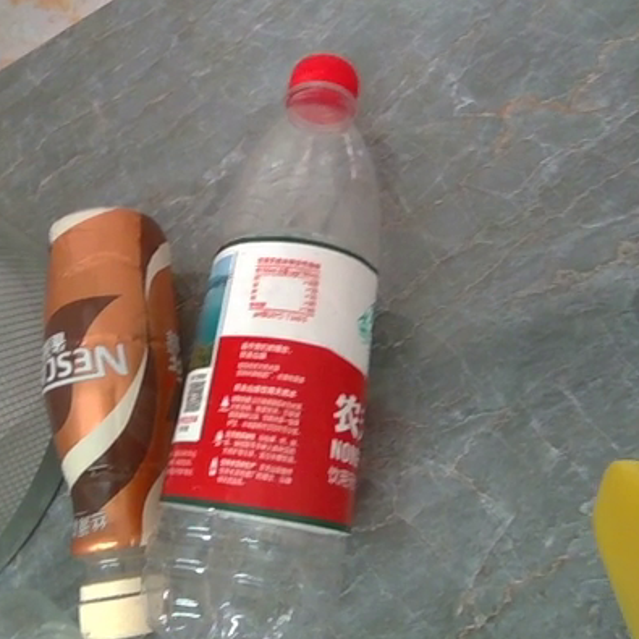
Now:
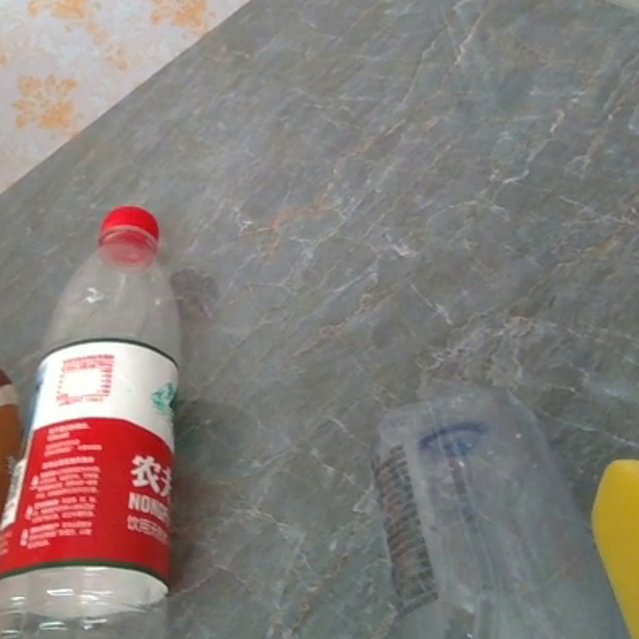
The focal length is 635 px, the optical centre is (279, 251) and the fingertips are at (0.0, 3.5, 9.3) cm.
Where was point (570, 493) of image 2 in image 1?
out of view
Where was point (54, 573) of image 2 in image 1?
[250, 518]
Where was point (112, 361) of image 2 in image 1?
[318, 272]
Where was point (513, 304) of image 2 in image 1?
out of view
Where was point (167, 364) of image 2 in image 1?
[373, 280]
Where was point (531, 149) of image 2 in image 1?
out of view
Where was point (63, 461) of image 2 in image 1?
[260, 389]
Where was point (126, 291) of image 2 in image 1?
[329, 177]
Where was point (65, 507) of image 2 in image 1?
[263, 445]
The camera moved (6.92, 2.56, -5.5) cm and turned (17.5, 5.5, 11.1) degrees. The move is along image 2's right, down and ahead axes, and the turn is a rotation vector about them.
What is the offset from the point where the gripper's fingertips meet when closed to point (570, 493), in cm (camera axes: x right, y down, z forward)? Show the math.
Same point in image 1: out of view, so can't triangulate
Depth ≈ 19.7 cm
Right of the camera = (x - centre x) * depth / focal length = (570 - 279) * 19.7 / 635 = 9.0 cm
Down from the camera = (y - centre y) * depth / focal length = (493 - 251) * 19.7 / 635 = 7.5 cm
Offset = (right, down, depth) - fingertips = (9.0, 7.5, 19.7) - (0.0, 3.5, 9.3) = (9.0, 4.0, 10.4) cm
Would closing now pinch that exact spot? no
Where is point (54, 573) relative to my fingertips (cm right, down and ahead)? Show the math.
Same point in image 1: (250, 518)
Lens distortion: small
Without the rotation = (250, 518) rotated by (-17.5, -5.5, -11.1) degrees = (261, 798)
Shift in y = 798 - 573 = 225 px
Pixels from centre = 798 - 251 = 547 px
Depth = (focal length * move down - pixels from centre * move ahead) / shift = (635 * 2.56 - 547 * (-5.5)) / 225 = (1625.6 - (-3008.5)) / 225 = 4634.1 / 225 = 20.6 cm
Right of the camera ≈ -7.4 cm
Down from the camera ≈ 10.6 cm
Offset = (right, down, depth) - fingertips = (-7.4, 10.6, 20.6) - (0.0, 3.5, 9.3) = (-7.4, 7.1, 11.3) cm
Would closing now pinch that exact spot? no
